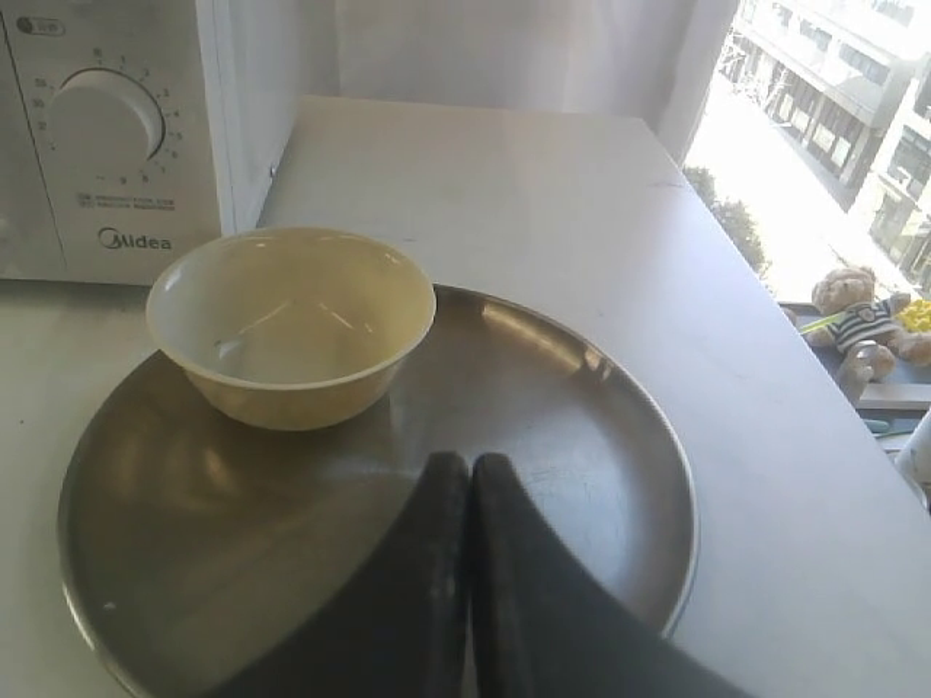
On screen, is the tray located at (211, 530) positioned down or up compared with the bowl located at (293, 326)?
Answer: down
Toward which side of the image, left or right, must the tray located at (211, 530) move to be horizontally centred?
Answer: right
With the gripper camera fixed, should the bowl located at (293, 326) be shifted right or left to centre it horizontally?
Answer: right
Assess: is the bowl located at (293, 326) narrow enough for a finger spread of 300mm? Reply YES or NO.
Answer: YES
